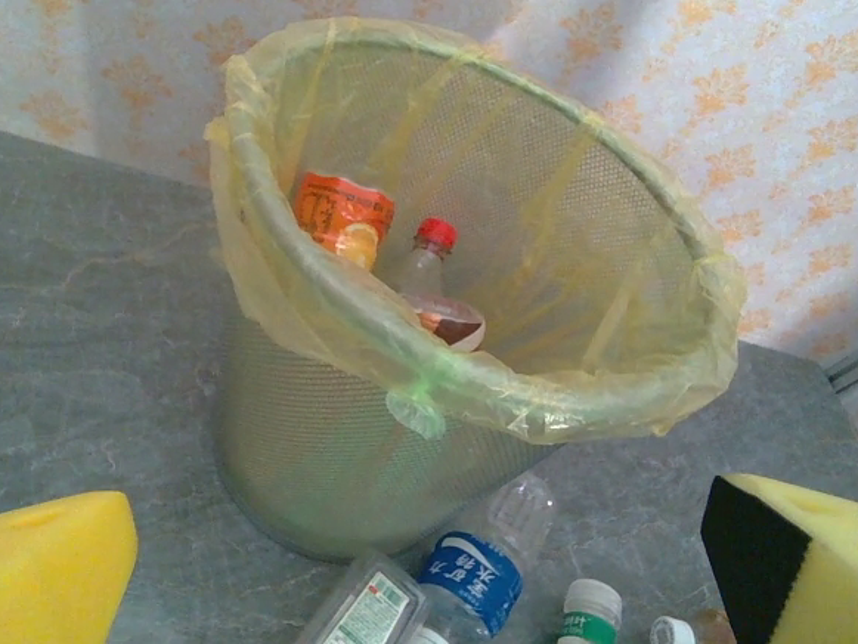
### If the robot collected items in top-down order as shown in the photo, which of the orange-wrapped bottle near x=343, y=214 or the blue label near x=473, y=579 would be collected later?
the blue label

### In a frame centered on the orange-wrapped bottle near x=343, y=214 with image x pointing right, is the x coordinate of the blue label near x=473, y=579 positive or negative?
positive

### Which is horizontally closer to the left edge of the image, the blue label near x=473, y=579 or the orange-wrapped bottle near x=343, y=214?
the orange-wrapped bottle

